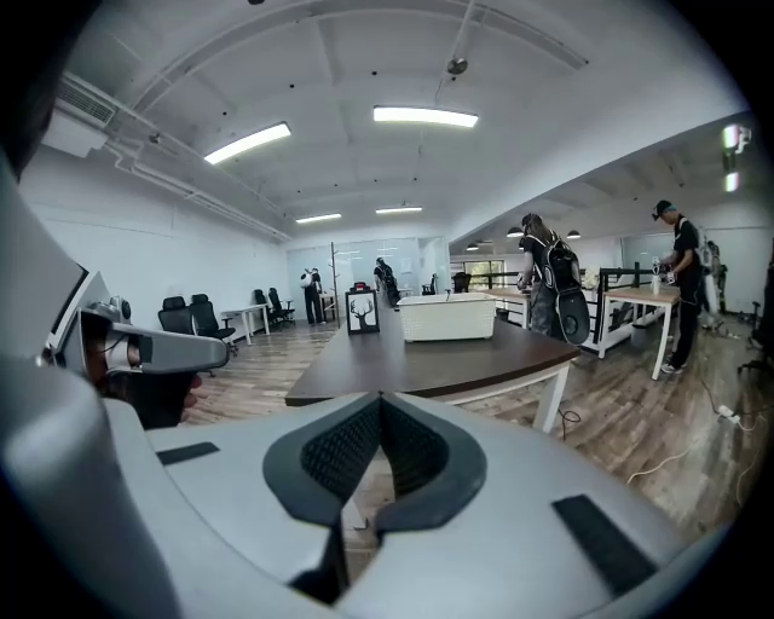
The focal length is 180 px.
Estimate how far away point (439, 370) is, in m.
0.43
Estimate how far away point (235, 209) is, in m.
2.95
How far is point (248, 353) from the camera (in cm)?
276.9
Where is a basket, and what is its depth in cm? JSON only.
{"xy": [448, 318], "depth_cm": 61.2}
